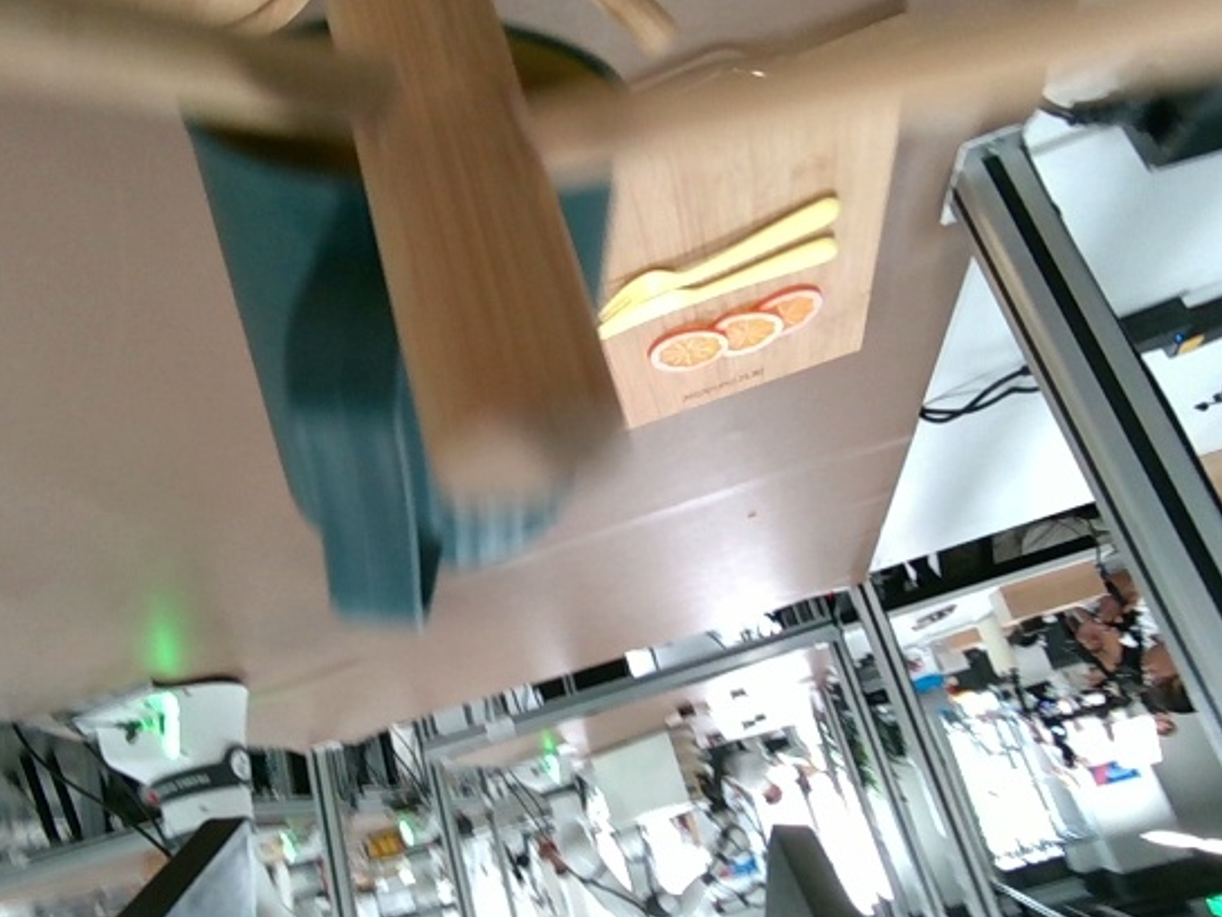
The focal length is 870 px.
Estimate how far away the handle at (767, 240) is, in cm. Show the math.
Actual span ≈ 10.2 cm
Opposite edges: (684, 282), (839, 205)
Apparent span = √((839 − 684)² + (282 − 205)²) = 173 px
Distance = focal length × actual span ÷ apparent span = 870 × 10.2 ÷ 173 = 51.3 cm
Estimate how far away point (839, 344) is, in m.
0.712
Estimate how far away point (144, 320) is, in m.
0.491
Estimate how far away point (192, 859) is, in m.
0.133
